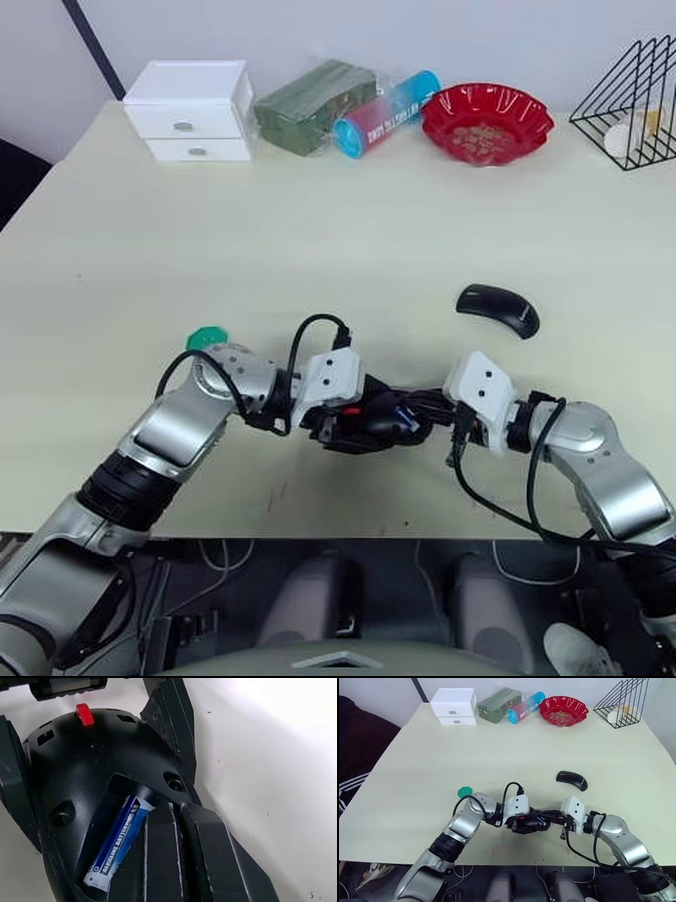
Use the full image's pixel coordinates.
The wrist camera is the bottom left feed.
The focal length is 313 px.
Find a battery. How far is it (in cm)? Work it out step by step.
Position in the image: (116, 840)
Opposite edges: (93, 886), (141, 800)
Size in pixels = √((141 - 93)² + (886 - 800)²) = 98 px
Real size ≈ 3.2 cm
Depth = focal length · real size / size in pixels = 313 · 3.2 / 98 = 10.2 cm
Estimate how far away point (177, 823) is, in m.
0.087
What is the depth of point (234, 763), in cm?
15.5
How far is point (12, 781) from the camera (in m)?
0.105
